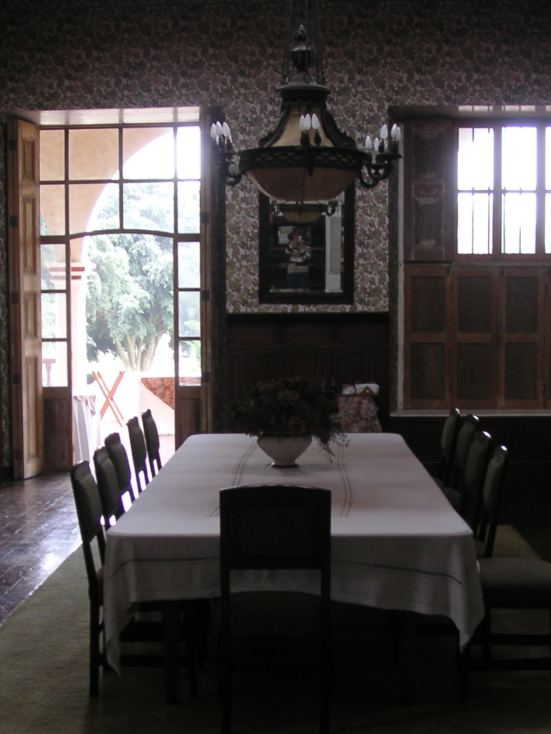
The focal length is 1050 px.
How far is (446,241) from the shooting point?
9.41 metres

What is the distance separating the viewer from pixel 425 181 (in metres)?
9.31

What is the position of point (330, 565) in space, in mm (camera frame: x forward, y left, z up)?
(3664, -192, -698)

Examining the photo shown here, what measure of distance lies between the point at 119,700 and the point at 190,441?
7.60ft

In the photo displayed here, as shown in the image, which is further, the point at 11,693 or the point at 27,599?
the point at 27,599

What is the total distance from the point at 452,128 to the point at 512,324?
1.84 meters

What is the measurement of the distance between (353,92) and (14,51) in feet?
9.61

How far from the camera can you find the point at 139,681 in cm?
437

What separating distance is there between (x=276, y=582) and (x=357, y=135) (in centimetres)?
609

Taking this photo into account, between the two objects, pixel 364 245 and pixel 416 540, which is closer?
pixel 416 540

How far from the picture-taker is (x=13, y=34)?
928 centimetres

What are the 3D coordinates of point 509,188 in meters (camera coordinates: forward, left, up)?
(9.55, -2.12, 1.61)

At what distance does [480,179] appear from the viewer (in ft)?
31.4

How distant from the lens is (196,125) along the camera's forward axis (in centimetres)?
961

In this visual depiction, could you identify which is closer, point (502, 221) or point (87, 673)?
point (87, 673)

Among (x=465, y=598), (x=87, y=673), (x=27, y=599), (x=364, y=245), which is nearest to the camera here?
(x=465, y=598)

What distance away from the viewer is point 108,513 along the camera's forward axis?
4.65 meters

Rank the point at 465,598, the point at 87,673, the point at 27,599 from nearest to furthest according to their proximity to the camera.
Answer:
the point at 465,598, the point at 87,673, the point at 27,599

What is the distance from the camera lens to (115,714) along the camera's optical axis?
3.99 m

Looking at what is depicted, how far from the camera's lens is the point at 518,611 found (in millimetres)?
5246

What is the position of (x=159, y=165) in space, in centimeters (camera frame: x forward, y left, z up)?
(1002, 108, 188)

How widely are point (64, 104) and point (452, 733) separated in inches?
278

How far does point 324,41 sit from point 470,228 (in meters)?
2.08
